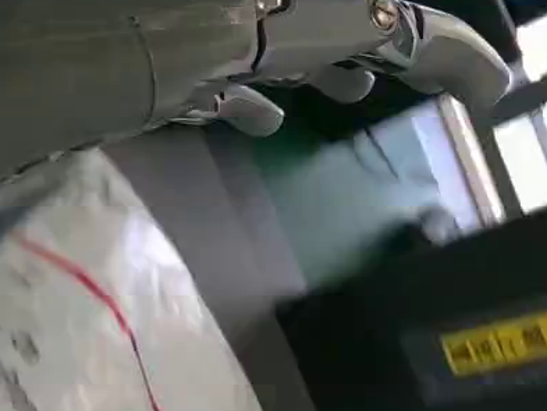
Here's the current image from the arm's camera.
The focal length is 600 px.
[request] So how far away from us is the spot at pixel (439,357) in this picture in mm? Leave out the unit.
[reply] 299
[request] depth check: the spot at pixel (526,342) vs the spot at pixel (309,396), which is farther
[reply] spot at pixel (309,396)
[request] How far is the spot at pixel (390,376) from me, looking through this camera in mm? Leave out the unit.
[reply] 319
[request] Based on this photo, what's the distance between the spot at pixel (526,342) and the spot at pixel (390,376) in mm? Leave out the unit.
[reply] 82
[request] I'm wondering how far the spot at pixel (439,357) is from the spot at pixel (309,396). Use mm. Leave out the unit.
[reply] 91
